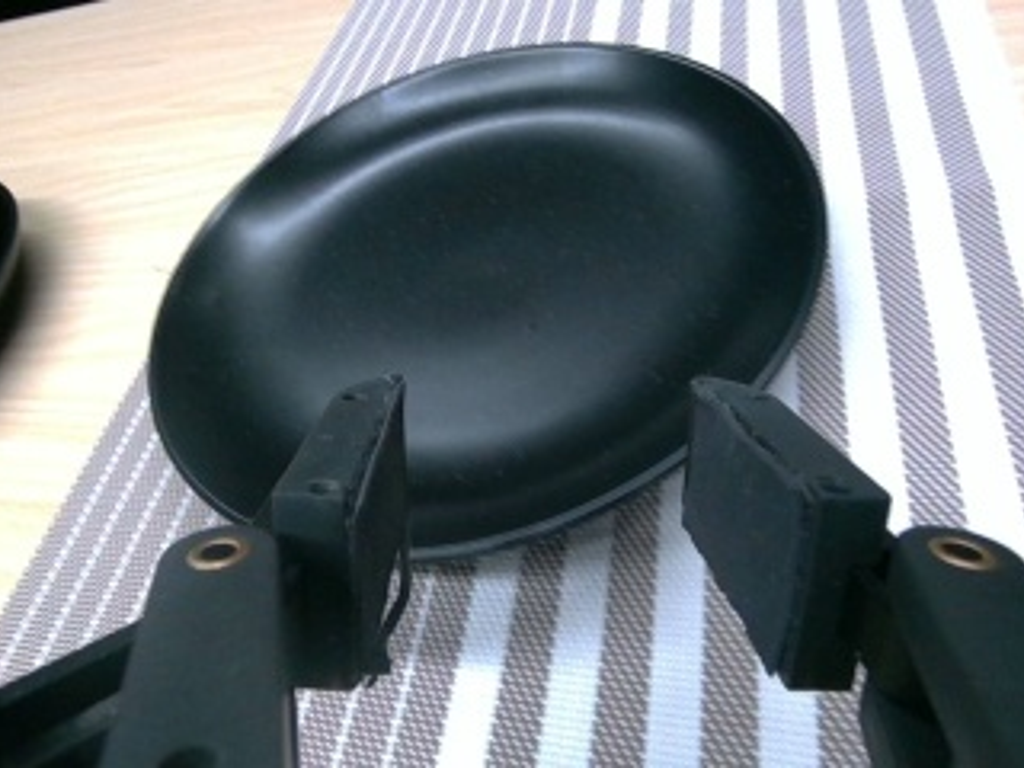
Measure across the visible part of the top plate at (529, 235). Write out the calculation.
True span: about 20.4 cm
Opposite edges: (166, 438), (810, 162)
Span in pixels = sqrt((810 - 166)^2 + (438 - 162)^2) = 701 px
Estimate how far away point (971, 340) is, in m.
0.185
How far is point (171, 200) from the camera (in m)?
0.338
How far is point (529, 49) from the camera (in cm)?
27.9
